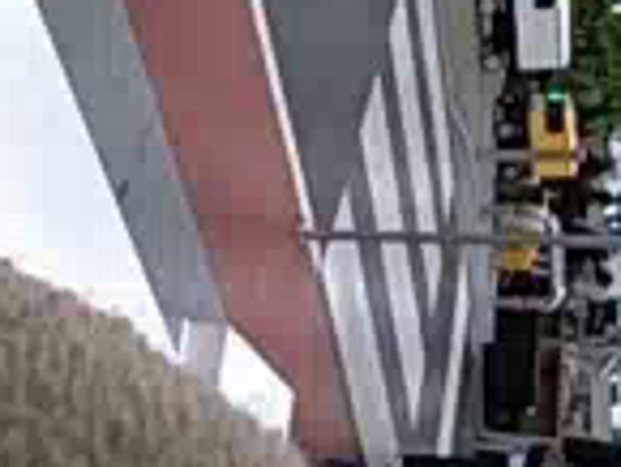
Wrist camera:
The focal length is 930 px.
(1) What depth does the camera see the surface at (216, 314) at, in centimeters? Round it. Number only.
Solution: 297
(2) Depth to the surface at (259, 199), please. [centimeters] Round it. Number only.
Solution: 323
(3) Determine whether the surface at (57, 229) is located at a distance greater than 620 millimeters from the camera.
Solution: No
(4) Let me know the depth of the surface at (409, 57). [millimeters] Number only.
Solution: 5318
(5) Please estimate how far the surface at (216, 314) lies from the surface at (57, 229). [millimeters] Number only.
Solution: 2618
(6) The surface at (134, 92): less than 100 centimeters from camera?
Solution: No
